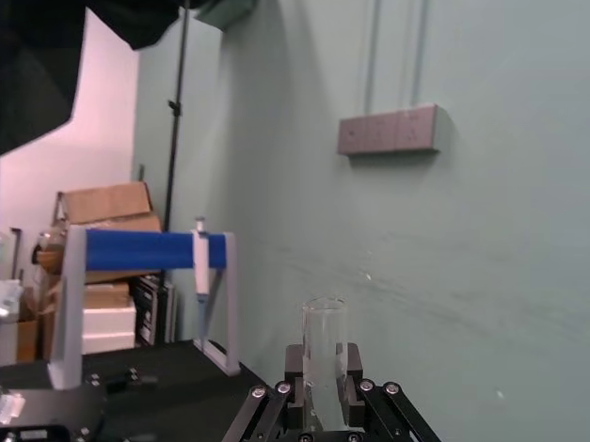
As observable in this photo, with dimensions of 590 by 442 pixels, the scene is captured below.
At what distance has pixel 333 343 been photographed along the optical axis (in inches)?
5.74

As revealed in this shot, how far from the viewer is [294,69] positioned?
1.154 m

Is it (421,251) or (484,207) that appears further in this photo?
(421,251)

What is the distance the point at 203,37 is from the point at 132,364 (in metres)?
1.502

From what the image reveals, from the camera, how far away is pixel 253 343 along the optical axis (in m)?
1.273

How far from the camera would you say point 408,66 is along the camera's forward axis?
82.1 centimetres

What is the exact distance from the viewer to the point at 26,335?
71.31 inches

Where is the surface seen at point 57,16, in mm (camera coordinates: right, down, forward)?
(-725, -627, 1142)

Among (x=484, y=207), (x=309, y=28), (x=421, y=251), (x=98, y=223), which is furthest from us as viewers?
(x=98, y=223)

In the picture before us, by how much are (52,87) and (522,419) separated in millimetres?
1450

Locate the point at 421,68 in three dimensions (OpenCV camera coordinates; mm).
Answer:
(273, -331, 797)

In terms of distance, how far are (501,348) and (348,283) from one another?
37.7 cm

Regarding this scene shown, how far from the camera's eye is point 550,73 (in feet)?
1.976

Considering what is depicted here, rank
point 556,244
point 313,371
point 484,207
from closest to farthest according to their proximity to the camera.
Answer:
point 313,371
point 556,244
point 484,207

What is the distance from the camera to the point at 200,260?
2.297ft

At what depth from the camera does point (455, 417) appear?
695 mm

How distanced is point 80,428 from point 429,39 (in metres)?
0.882

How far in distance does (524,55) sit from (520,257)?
0.350 metres

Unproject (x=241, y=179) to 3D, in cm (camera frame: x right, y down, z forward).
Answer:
(-19.9, -15.5, 138.3)

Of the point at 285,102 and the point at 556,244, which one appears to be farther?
the point at 285,102

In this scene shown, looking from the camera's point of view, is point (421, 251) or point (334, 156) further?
point (334, 156)

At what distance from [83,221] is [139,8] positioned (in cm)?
101.3

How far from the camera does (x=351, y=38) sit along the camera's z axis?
0.963m
